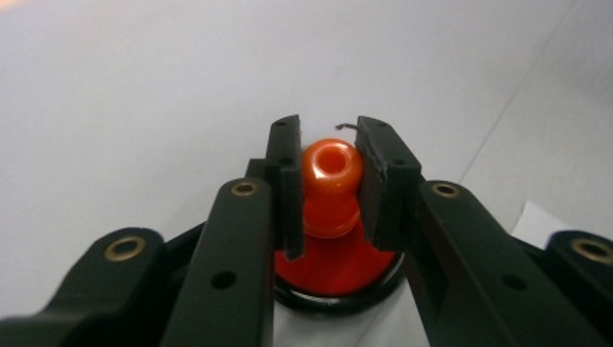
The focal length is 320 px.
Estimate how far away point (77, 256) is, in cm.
12.0
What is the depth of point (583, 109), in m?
0.171
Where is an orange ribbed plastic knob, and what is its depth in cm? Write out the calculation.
Location: (330, 158)
Endpoints: (332, 139), (332, 237)
Span in pixels = 237 - 139 = 98 px
True span ≈ 3.3 cm
Distance from the camera = focal length · true span / span in pixels = 320 · 3.3 / 98 = 10.8 cm
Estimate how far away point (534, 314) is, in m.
0.044
